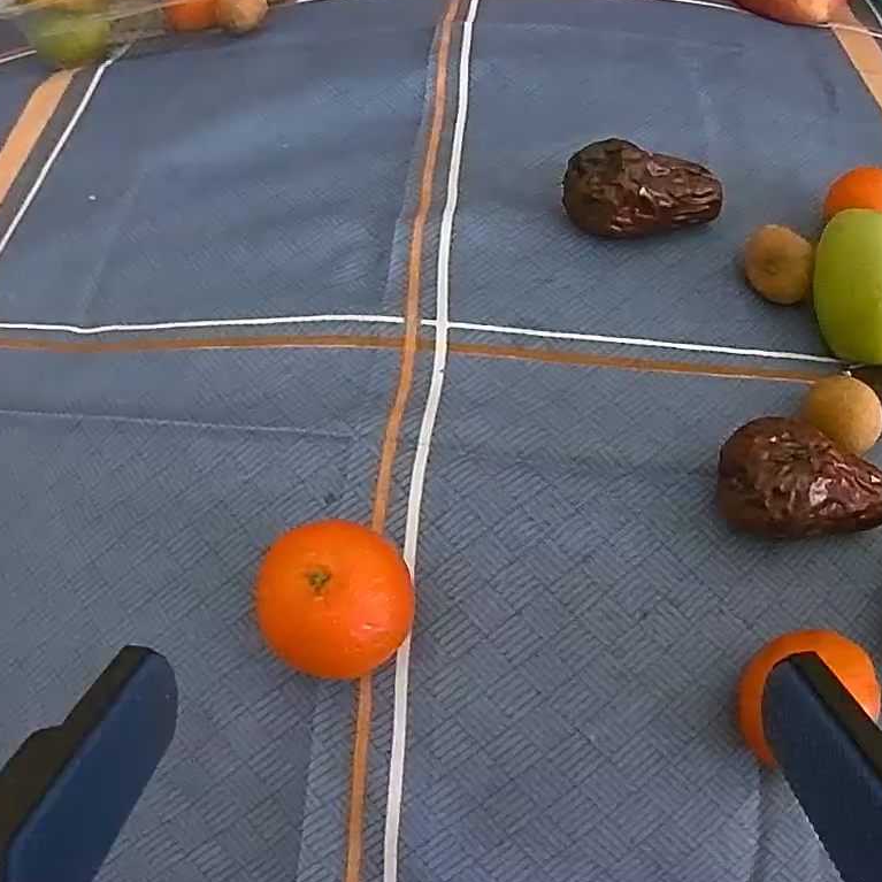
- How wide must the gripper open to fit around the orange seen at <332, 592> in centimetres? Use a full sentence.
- A grasp on the orange seen at <332, 592> requires a jaw opening of about 3.8 centimeters.
